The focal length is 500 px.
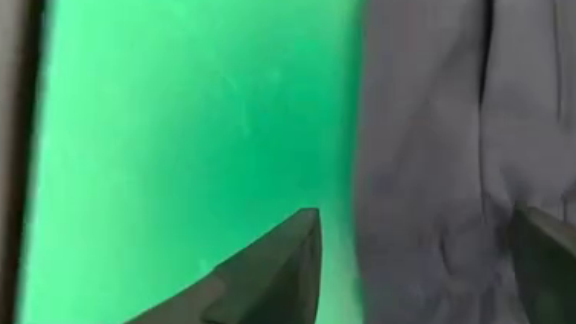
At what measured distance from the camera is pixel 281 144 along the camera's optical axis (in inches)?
5.05

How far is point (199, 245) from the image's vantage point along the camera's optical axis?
13.5 cm

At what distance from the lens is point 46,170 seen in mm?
135

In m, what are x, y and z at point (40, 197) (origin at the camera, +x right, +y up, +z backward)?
(-0.062, -0.009, -0.136)

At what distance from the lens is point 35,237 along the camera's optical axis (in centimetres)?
13.8

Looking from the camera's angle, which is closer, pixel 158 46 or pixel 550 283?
pixel 550 283

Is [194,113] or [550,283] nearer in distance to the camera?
[550,283]

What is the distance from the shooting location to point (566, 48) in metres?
0.12

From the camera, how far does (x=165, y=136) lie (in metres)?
0.13

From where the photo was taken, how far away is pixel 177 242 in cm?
13.6

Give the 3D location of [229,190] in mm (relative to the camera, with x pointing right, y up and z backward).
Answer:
(-14, -7, -132)

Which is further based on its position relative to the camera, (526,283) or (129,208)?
(129,208)

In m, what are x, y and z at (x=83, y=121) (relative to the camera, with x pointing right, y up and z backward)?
(-0.050, 0.010, -0.131)

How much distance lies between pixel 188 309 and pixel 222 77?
7.3cm

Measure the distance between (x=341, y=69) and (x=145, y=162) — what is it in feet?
0.18

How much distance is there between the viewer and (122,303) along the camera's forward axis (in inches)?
5.52

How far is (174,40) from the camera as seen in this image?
0.411ft

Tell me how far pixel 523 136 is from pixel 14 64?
0.417 feet

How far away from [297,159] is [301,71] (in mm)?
23

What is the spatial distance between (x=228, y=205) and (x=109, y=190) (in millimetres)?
30
